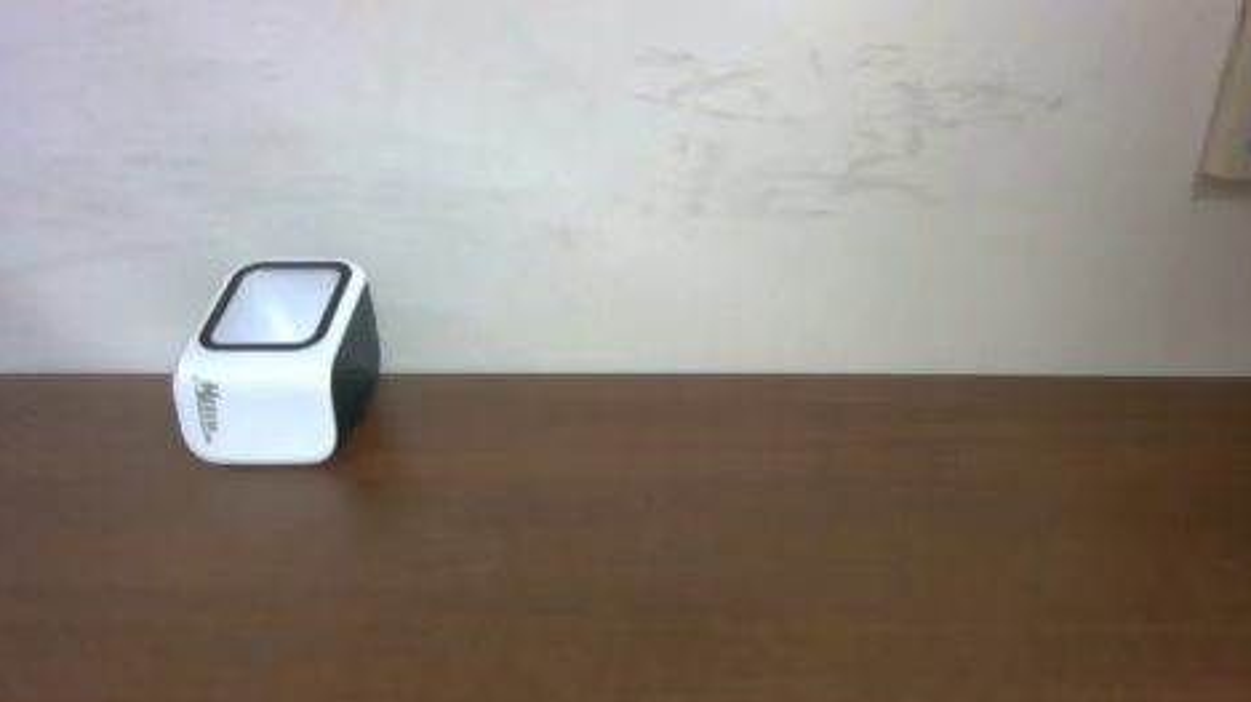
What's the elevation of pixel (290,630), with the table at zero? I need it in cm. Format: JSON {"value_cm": 0.0}
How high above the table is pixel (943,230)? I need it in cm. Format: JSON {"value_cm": 10.6}
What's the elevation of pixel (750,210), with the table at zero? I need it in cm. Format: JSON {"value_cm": 11.8}
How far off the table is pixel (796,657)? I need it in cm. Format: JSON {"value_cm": 0.0}
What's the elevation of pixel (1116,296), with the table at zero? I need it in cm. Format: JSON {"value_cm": 6.0}
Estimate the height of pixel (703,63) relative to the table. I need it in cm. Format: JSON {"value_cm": 20.8}
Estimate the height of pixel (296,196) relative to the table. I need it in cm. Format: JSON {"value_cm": 12.5}
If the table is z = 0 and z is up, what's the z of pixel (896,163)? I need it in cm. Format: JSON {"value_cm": 14.9}
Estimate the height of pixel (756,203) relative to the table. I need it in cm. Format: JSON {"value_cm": 12.2}
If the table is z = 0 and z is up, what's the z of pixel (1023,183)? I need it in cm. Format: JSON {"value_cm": 13.8}
